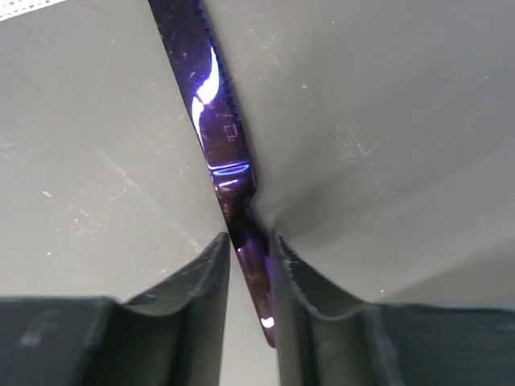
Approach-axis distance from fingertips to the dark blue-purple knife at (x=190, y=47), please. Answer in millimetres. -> 30 mm.
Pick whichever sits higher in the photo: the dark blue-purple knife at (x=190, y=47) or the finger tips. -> The dark blue-purple knife at (x=190, y=47).
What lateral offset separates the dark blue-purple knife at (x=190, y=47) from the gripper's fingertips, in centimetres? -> Left by 2.0 cm.
